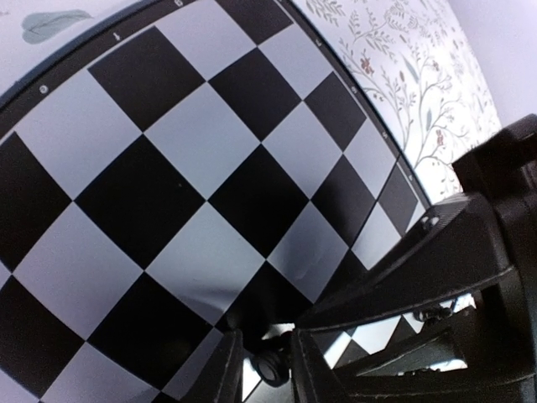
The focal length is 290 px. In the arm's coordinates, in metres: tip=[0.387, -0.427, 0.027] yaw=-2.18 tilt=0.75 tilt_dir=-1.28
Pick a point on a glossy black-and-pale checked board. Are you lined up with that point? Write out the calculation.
Glossy black-and-pale checked board: pixel (205, 175)
Going straight down, the gripper lands at: (256, 335)
Gap right in the image ≈ -0.020 m
Gap up in the image ≈ 0.060 m
Image right, in the arm's axes = (cos(yaw), sin(yaw)) = (cos(-2.18), sin(-2.18)) = (-0.572, -0.820)
Image up, in the arm's axes = (-sin(yaw), cos(yaw)) = (0.820, -0.572)
Move = gap right × image right + gap up × image up = -0.020 × (-0.572, -0.820) + 0.060 × (0.820, -0.572) = (0.061, -0.018) m
Goal = tip + move = (0.387, -0.427) + (0.061, -0.018) = (0.448, -0.445) m
Length of the move = √(0.061² + (-0.018)²) = 0.064 m
Lined up (within 0.02 m)? 0.064 ≥ 0.02, so no
